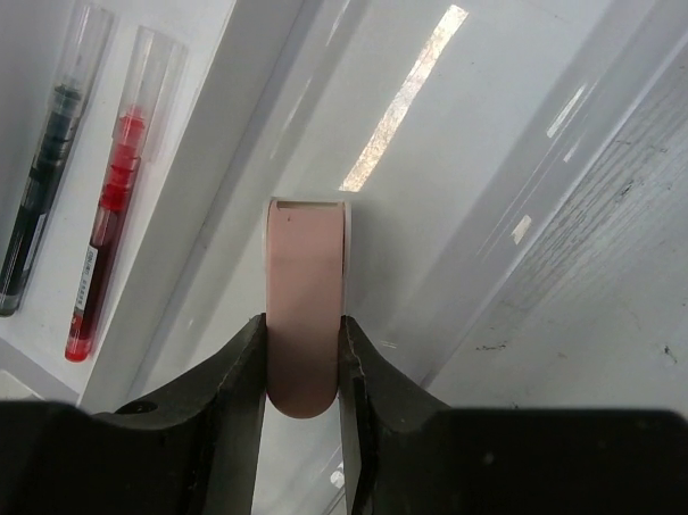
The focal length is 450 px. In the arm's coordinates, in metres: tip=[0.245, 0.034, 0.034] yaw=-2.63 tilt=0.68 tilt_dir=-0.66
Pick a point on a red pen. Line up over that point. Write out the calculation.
Red pen: at (150, 65)
Where the gripper would land: (305, 329)
Gap right in the image ~ -0.063 m
Gap up in the image ~ 0.087 m
Image right, in the arm's axes = (cos(yaw), sin(yaw)) = (cos(-2.63), sin(-2.63)) = (-0.872, -0.490)
Image up, in the arm's axes = (-sin(yaw), cos(yaw)) = (0.490, -0.872)
Move = gap right * image right + gap up * image up = -0.063 * (-0.872, -0.490) + 0.087 * (0.490, -0.872) = (0.098, -0.045) m
Goal = tip + move = (0.245, 0.034) + (0.098, -0.045) = (0.343, -0.011) m
Length of the move = sqrt(0.098**2 + (-0.045)**2) = 0.108 m
Lined up before the move (within 0.02 m)? 0.108 >= 0.02, so no
